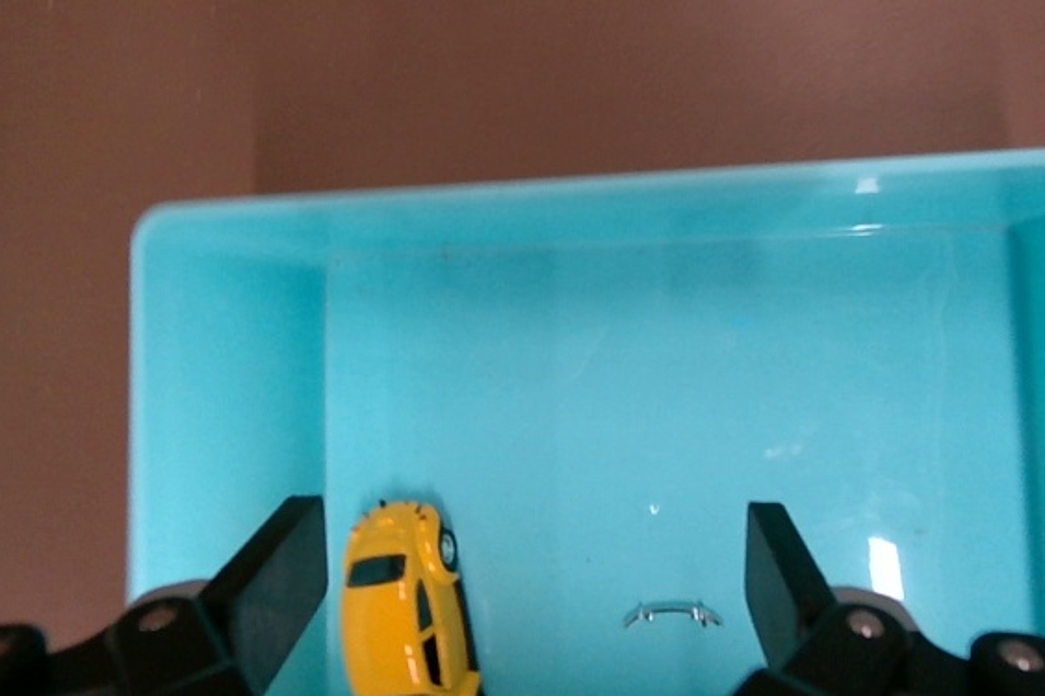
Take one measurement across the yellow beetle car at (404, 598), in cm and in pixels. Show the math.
True size ≈ 4.9 cm
Endpoints: (342, 598), (463, 598)
Apparent size = 463 - 342 = 121 px
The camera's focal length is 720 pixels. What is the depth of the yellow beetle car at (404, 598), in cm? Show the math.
Distance from the camera = focal length · true size / apparent size = 720 · 4.9 / 121 = 29.2 cm
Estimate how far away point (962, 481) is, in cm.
26.9
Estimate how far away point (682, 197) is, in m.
0.24
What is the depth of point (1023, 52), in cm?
27.2
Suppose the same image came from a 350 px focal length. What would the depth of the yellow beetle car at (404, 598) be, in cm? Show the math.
Distance from the camera = focal length · true size / apparent size = 350 · 4.9 / 121 = 14.2 cm
